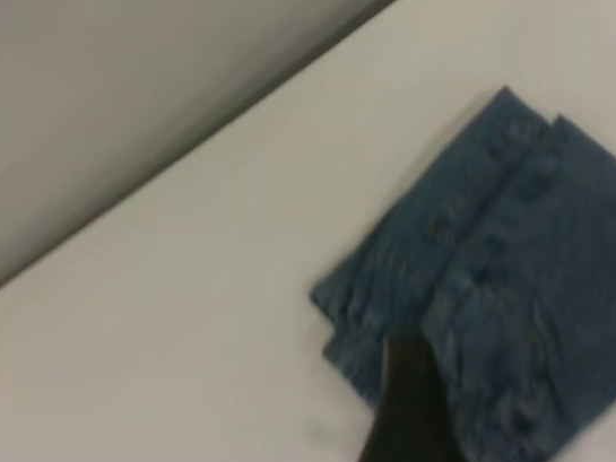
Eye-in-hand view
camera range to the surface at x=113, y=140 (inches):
23.2
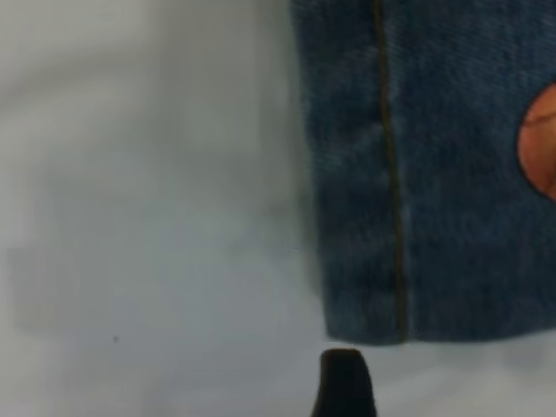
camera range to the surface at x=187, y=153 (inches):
6.5
